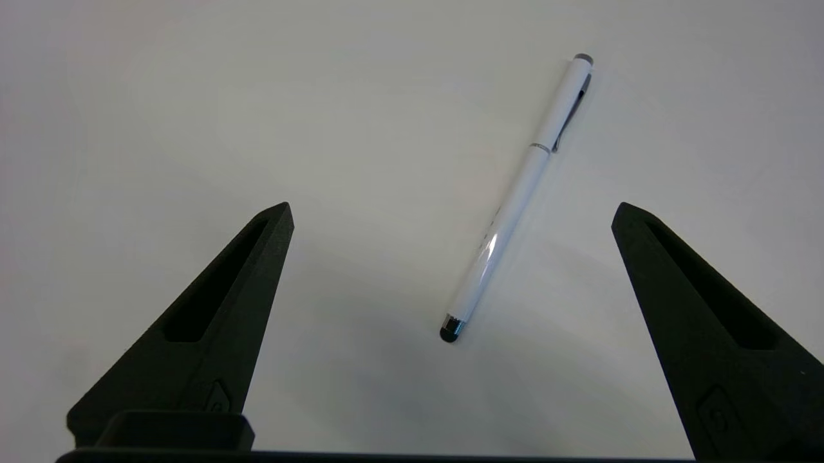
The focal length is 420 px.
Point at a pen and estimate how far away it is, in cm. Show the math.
Location: (508, 218)
Edge pixels: (446, 340), (589, 56)
Span in pixels = sqrt((589 - 446)^2 + (340 - 56)^2) = 318 px
Physical span ≈ 15.5 cm
Distance = focal length * physical span / span in pixels = 420 * 15.5 / 318 = 20.5 cm
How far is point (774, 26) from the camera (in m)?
0.196
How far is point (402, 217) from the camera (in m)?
0.204
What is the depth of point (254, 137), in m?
0.228
